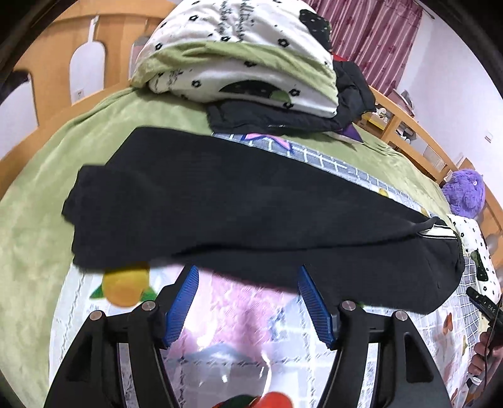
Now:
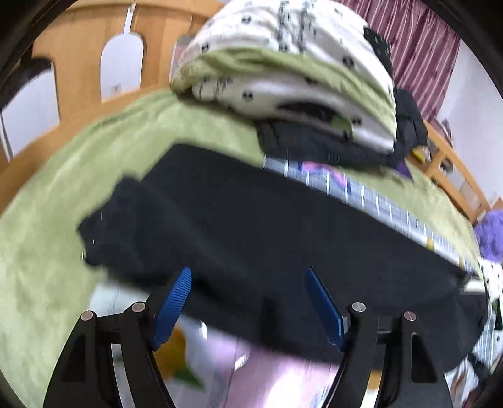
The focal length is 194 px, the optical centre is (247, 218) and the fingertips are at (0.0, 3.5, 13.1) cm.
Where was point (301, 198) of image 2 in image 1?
[245, 157]
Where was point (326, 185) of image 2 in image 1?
[268, 146]
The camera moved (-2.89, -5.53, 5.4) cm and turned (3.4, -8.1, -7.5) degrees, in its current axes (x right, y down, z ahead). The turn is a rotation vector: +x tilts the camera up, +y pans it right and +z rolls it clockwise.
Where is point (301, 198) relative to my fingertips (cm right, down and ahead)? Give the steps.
Same point in image 1: (245, 157)
Lens distortion: too large to triangulate
Estimated depth ≈ 26.2 cm
Right of the camera ≈ 7.5 cm
Down from the camera ≈ -2.7 cm
From the fingertips = (right, down, depth) − fingertips = (7.5, -2.7, 26.2) − (0.0, 3.5, 13.1) = (7.5, -6.2, 13.1) cm
Between the fingers? no
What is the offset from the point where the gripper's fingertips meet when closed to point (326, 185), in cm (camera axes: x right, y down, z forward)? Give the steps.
Same point in image 1: (268, 146)
Lens distortion: too large to triangulate
Estimated depth ≈ 33.2 cm
Right of the camera ≈ 14.5 cm
Down from the camera ≈ -6.0 cm
From the fingertips = (right, down, depth) − fingertips = (14.5, -6.0, 33.2) − (0.0, 3.5, 13.1) = (14.5, -9.5, 20.1) cm
Between the fingers? no
